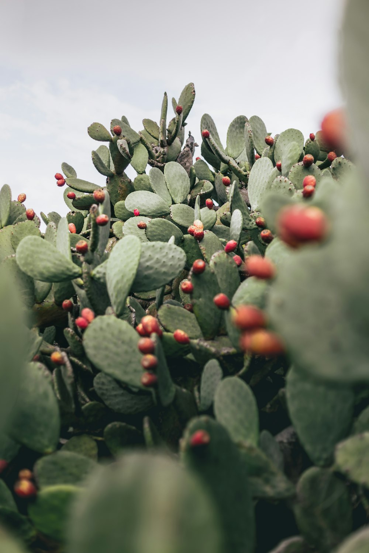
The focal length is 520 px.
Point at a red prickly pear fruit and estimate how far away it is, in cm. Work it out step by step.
Position in the image: (301, 225)
Endpoints: (276, 225), (328, 224)
Apparent span = √((328 − 276)² + (225 − 224)²) = 52 px
Physical span ≈ 6.5 cm
Depth = focal length × physical span ÷ apparent span = 520 × 6.5 ÷ 52 = 65.0 cm
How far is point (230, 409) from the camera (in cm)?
96.4
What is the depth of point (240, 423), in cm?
96.2
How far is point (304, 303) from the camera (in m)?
0.668
